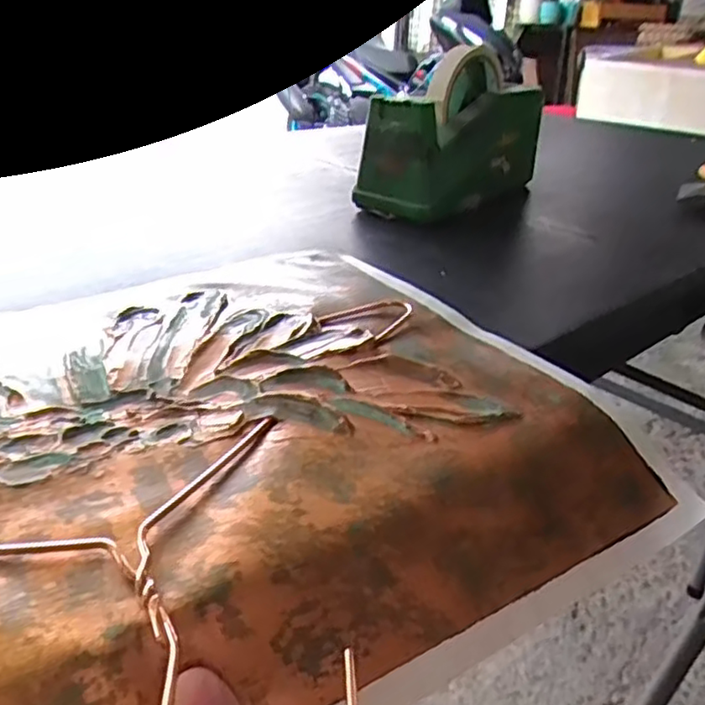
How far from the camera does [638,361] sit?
2.034 m

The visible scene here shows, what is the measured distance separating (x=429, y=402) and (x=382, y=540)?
77mm

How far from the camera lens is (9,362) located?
0.307 meters

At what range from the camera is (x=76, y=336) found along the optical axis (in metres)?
0.333

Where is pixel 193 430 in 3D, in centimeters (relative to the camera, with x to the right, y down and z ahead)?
(-6.4, 3.1, 26.9)

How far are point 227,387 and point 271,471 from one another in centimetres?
6.1

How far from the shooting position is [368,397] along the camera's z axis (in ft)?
0.942

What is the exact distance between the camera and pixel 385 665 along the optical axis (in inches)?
8.35

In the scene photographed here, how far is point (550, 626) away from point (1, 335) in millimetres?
1005

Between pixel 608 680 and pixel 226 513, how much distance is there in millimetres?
985

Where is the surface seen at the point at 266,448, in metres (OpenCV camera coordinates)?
(-0.033, 0.037, 0.259)

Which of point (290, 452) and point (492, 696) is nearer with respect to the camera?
point (290, 452)

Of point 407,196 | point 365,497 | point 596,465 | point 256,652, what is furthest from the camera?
point 407,196

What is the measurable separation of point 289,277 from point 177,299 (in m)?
0.070

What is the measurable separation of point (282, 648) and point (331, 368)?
0.419 feet

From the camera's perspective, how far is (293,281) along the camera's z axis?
1.329 feet

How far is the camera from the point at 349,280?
0.409m

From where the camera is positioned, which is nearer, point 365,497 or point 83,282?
point 365,497

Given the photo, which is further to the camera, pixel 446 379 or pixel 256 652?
pixel 446 379

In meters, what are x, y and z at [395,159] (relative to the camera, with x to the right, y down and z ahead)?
(0.035, -0.155, 0.537)

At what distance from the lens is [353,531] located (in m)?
0.225

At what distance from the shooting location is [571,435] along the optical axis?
0.914ft

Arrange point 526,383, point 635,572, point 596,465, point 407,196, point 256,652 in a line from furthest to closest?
point 635,572 → point 407,196 → point 526,383 → point 596,465 → point 256,652
